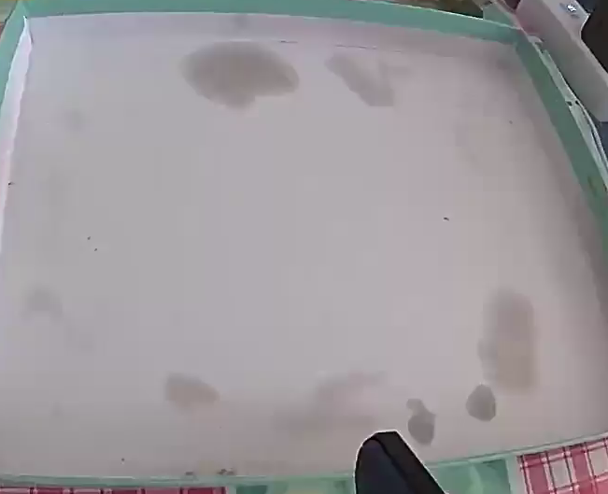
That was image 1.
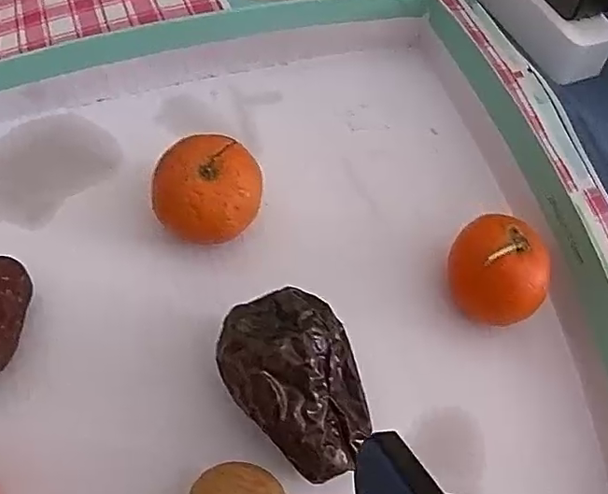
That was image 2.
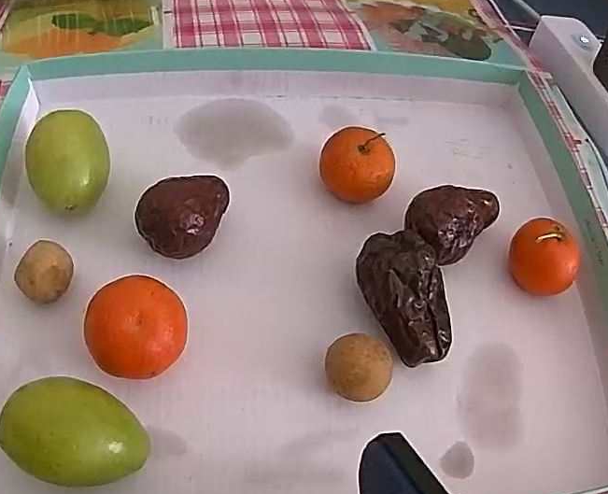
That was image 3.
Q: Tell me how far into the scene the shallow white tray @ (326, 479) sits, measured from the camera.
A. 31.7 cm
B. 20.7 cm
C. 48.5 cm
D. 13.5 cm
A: B
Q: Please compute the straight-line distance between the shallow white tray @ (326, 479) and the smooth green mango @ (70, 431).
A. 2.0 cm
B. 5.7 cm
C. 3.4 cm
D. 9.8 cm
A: D
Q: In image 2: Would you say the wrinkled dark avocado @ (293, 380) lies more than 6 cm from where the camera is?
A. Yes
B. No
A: A
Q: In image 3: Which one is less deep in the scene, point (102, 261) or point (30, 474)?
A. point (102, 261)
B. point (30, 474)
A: B
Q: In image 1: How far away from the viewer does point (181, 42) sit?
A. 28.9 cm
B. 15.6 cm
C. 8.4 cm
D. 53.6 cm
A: A
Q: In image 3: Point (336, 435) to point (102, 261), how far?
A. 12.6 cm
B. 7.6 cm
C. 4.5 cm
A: A
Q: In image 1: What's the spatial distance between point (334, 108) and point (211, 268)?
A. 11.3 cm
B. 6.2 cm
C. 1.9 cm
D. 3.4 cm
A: A
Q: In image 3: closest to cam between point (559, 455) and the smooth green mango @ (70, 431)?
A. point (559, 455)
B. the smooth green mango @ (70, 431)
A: B
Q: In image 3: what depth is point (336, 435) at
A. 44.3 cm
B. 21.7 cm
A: B
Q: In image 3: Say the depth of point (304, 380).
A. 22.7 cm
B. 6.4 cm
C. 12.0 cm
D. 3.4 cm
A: A
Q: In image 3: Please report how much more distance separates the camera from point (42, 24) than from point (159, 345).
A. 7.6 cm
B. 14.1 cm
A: B
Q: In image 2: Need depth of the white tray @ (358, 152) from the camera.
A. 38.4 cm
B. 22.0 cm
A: B
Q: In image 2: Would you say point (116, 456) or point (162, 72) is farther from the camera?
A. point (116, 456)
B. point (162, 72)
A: B
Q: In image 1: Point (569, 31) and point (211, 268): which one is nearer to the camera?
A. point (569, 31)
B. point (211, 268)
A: B
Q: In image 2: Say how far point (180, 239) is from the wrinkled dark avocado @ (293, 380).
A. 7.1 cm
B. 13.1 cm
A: A
